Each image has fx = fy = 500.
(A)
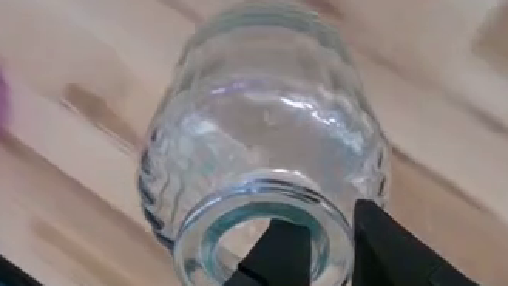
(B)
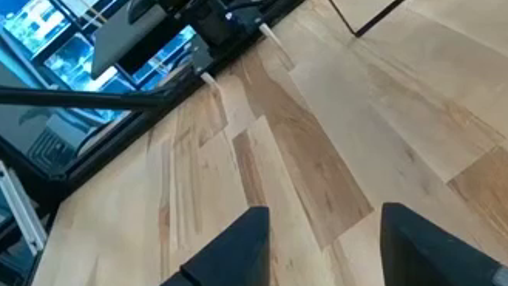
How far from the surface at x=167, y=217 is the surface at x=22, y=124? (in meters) 1.959 m
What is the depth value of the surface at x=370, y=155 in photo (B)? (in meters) 0.362 m
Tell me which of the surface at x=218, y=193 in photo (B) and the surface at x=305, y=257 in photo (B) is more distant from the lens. the surface at x=218, y=193 in photo (B)
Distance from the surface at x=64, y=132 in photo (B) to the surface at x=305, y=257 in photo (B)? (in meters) 1.800 m
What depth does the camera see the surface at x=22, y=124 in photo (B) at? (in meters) 2.236 m
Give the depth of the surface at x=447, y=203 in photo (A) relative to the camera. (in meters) 0.246 m
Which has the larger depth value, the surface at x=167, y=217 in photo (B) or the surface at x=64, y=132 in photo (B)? the surface at x=64, y=132 in photo (B)
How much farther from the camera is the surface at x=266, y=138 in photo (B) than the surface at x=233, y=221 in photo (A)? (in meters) 0.395 m
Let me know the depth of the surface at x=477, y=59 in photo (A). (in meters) 0.218 m
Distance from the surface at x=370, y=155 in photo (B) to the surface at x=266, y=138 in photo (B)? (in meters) 0.149 m
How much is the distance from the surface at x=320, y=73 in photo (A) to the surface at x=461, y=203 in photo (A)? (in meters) 0.157 m
